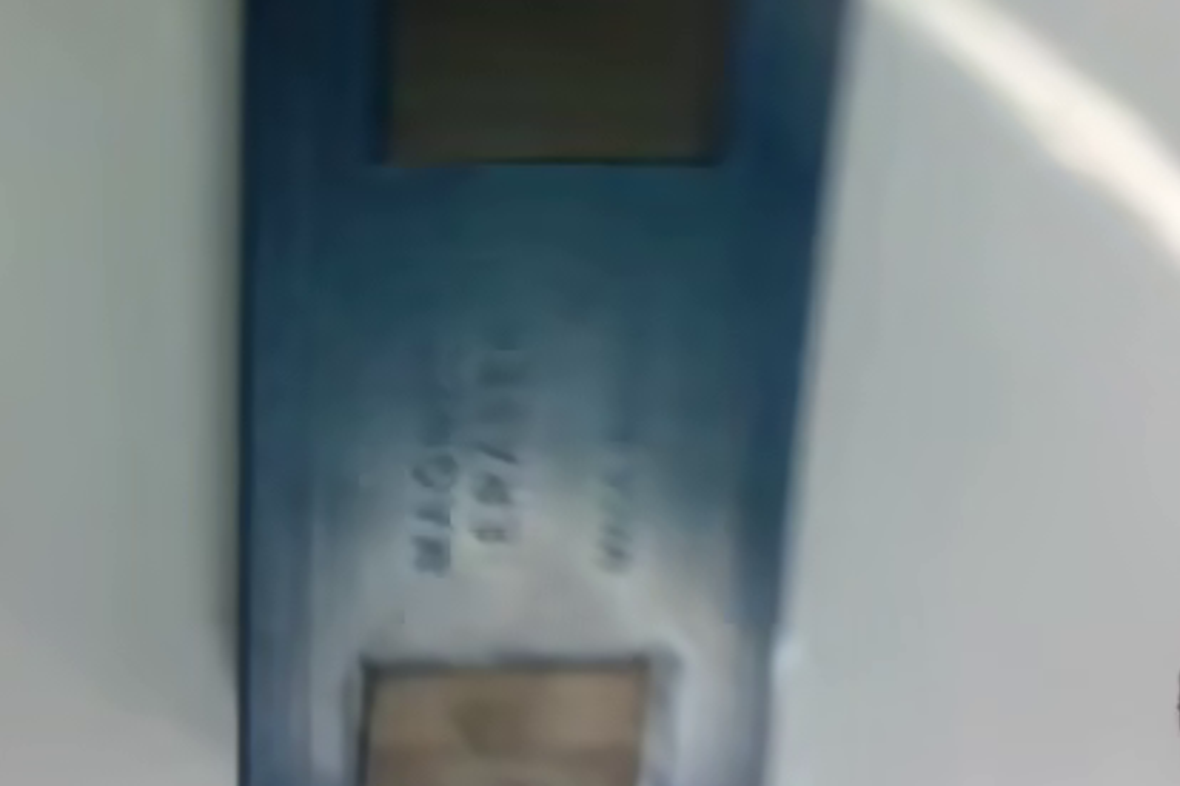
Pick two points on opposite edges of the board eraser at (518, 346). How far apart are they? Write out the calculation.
True size ≈ 5.9 cm
Opposite edges: (243, 345), (805, 349)
Size in the image = √((805 - 243)² + (349 - 345)²) = 562 px
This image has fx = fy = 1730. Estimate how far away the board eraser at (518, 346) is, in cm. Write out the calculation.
Depth = focal length · true size / size in the image = 1730 · 5.9 / 562 = 18.2 cm
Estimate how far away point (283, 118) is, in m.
0.174
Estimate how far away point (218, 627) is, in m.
0.192
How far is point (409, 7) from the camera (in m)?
0.173
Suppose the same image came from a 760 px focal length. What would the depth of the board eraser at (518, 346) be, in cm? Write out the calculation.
Depth = focal length · true size / size in the image = 760 · 5.9 / 562 = 8.0 cm
